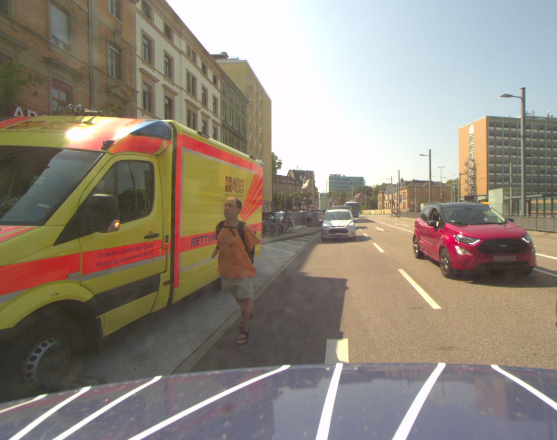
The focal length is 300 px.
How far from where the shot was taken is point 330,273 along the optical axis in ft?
25.4

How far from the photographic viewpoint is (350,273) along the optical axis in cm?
746

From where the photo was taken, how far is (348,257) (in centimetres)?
991

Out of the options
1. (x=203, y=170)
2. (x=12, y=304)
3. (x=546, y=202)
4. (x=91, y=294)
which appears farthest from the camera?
(x=546, y=202)

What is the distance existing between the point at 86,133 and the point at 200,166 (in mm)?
1399

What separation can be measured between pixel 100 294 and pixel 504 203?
46.0m

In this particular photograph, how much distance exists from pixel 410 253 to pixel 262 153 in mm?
45012

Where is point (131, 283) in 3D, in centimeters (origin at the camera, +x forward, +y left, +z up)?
(362, 148, -67)

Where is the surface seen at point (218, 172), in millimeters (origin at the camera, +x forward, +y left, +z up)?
(5460, 923, 822)

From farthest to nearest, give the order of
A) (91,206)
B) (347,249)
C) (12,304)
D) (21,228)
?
(347,249) > (91,206) > (21,228) > (12,304)

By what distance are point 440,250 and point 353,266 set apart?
2.96 m

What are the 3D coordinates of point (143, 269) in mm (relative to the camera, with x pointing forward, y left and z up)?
(3795, 1427, -548)

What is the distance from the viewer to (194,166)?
467cm

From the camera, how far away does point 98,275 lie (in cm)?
329

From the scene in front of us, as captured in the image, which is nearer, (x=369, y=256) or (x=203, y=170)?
(x=203, y=170)

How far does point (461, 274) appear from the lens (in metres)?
5.14

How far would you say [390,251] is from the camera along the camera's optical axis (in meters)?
10.6

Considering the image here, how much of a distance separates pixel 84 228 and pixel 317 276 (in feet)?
17.7

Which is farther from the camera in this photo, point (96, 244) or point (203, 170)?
point (203, 170)

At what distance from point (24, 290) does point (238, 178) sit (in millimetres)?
3920

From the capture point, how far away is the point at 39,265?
274 centimetres

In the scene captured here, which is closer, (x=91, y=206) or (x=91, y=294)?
(x=91, y=294)

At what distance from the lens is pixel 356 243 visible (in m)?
14.0
